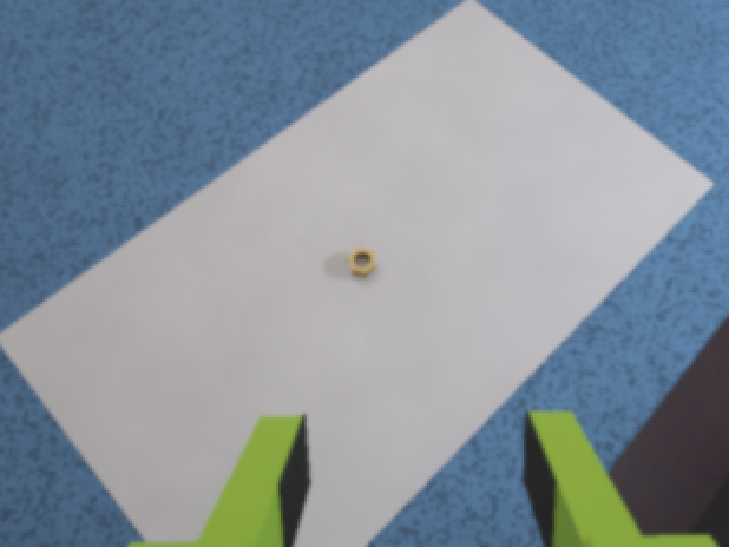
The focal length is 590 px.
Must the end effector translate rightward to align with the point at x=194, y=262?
no
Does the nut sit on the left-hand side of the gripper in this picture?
yes
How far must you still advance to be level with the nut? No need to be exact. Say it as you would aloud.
twenty-two centimetres
